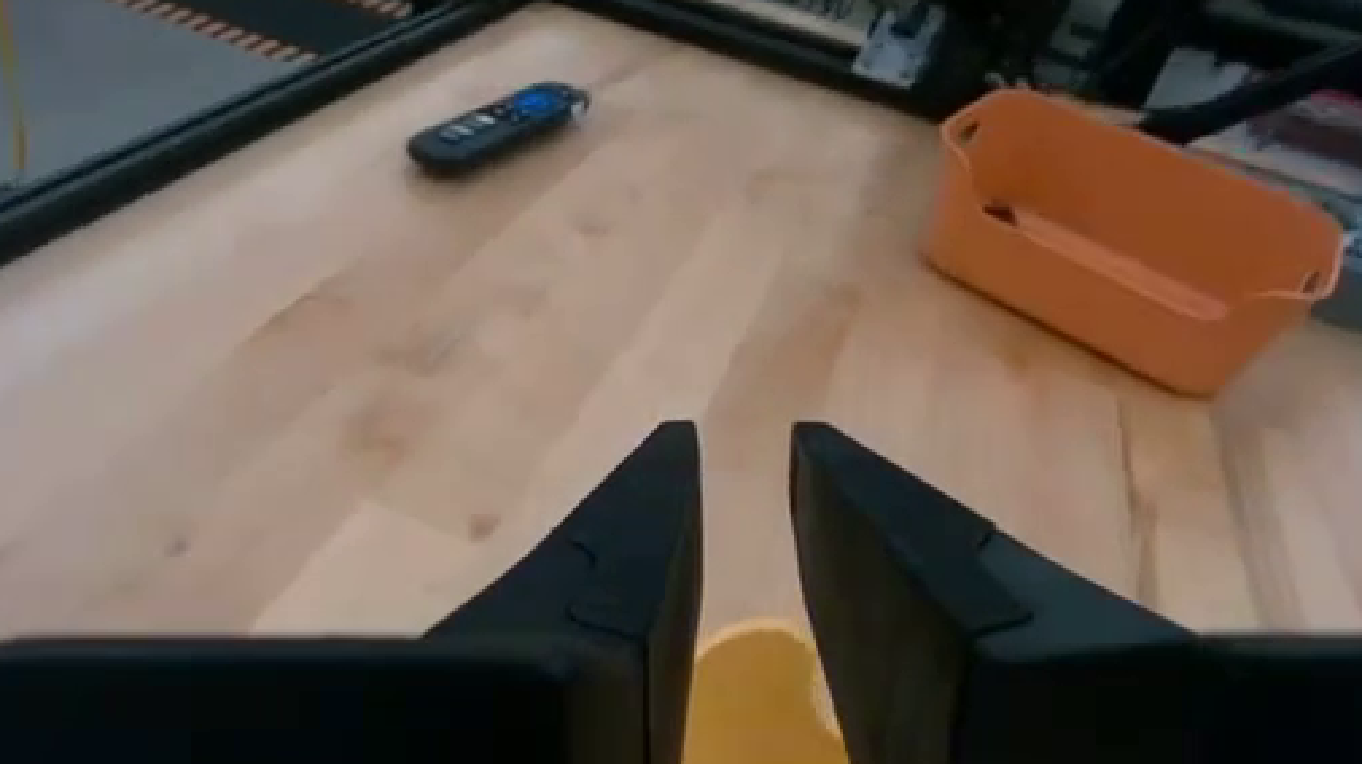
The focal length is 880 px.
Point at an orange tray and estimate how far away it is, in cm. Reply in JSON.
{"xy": [1145, 251], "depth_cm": 55.3}
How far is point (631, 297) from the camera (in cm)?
43.7
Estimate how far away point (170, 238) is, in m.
0.408
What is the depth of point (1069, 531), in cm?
36.1
